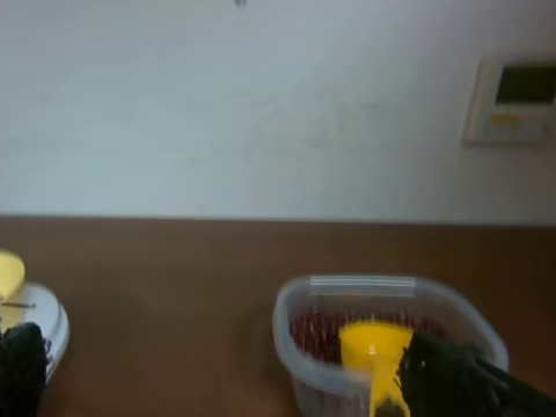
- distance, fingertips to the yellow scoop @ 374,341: 248 mm
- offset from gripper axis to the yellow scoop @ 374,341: 117 mm to the right, then 151 mm down
